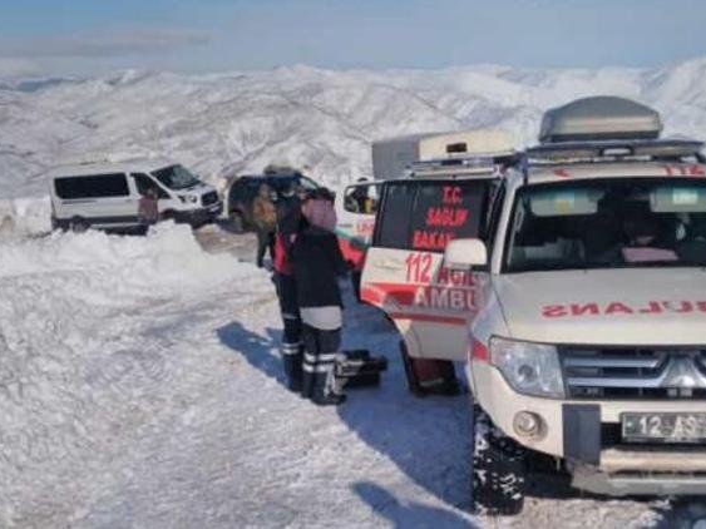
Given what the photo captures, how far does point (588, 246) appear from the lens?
5.71m

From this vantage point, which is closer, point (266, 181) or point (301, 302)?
point (301, 302)

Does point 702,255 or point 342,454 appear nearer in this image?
point 702,255

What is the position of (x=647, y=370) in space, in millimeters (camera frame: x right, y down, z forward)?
(1450, 521, 4447)

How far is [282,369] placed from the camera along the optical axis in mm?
9601

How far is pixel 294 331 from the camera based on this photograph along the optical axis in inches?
335

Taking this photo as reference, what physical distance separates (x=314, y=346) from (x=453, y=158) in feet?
6.70

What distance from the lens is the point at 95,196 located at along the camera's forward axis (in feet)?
89.5

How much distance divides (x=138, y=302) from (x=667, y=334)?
38.1 ft

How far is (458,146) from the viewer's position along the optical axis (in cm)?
2037

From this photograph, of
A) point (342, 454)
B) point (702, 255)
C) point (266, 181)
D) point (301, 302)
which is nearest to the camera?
point (702, 255)

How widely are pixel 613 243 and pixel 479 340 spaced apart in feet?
4.34

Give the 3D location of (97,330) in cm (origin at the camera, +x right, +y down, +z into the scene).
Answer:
(-342, 88, 1199)

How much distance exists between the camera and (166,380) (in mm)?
9220

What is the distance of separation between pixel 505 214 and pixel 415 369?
7.51ft

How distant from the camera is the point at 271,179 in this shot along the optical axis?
27.3m

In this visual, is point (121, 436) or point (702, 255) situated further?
point (121, 436)

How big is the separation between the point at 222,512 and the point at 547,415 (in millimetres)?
2243

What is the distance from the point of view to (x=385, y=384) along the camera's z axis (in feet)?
28.1

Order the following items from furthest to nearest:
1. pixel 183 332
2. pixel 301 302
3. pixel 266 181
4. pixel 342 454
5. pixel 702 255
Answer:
pixel 266 181 → pixel 183 332 → pixel 301 302 → pixel 342 454 → pixel 702 255

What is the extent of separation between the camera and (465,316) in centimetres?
700

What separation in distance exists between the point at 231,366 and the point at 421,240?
3.29m

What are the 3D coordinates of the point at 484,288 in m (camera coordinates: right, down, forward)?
(0.83, 0.15, 5.70)
